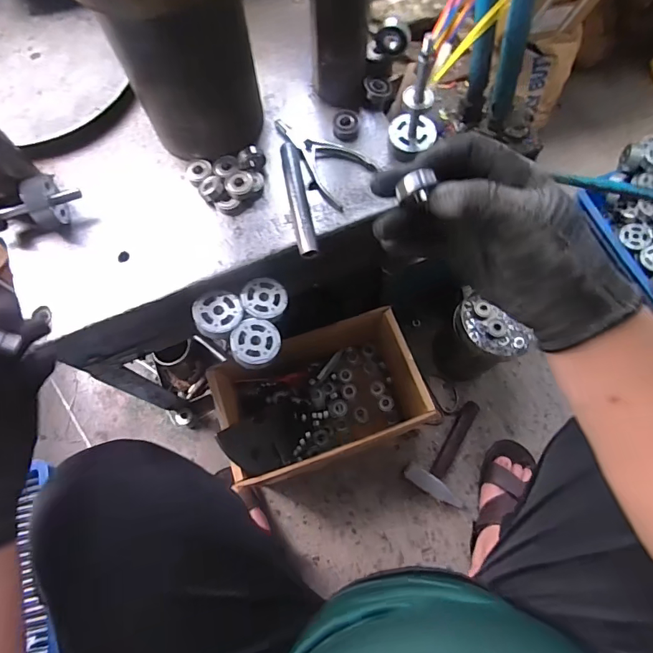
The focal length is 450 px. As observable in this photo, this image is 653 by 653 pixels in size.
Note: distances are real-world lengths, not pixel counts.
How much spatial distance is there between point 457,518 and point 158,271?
672 millimetres

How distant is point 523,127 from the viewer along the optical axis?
637mm

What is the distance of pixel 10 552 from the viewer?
31.3 cm

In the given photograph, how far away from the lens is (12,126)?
528mm

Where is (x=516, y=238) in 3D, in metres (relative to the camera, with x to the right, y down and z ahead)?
(0.113, -0.053, 0.266)

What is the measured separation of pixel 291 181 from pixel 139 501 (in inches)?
14.05

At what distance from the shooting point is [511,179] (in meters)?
0.284

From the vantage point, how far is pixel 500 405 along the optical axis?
2.907ft

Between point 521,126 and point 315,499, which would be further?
point 315,499

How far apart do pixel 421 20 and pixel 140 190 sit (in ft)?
1.576

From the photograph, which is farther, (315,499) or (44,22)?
(315,499)

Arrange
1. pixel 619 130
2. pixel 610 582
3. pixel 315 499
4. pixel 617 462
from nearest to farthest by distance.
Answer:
pixel 617 462
pixel 610 582
pixel 315 499
pixel 619 130

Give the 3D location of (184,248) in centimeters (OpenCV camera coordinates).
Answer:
(-15.8, -8.7, 49.6)

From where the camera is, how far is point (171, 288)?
0.479m

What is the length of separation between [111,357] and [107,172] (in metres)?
0.223

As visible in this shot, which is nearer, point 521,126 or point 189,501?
point 189,501

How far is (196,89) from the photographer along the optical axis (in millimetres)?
423

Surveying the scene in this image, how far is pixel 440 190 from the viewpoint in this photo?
0.282 meters

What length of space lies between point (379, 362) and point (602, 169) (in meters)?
0.791

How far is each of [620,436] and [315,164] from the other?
0.399 metres

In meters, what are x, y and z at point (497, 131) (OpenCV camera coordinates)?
(0.227, -0.259, 0.591)

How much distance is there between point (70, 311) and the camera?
1.538 feet

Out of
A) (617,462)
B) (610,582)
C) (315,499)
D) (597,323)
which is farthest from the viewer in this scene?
(315,499)
